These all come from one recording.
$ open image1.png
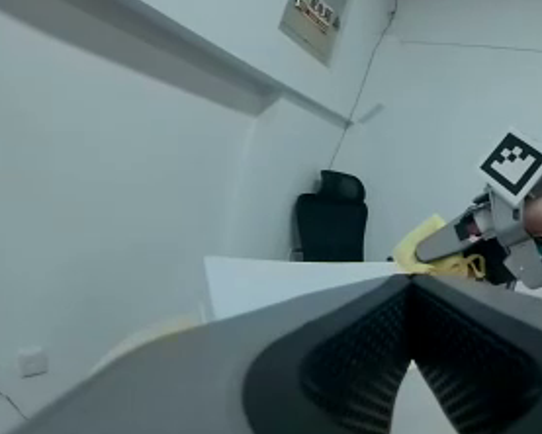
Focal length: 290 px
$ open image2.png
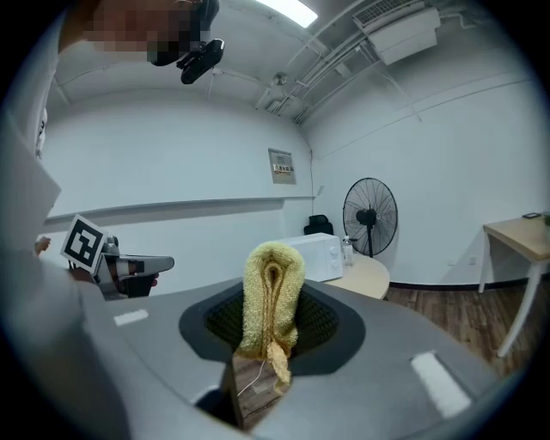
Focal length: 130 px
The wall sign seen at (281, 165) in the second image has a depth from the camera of 1.93 m.
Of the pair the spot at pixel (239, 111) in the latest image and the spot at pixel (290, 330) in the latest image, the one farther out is the spot at pixel (239, 111) in the latest image.
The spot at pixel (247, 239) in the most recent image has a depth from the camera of 1.65 m.
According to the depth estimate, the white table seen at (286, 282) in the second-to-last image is 0.44 m from the camera.
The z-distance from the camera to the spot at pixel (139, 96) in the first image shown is 1.00 m.
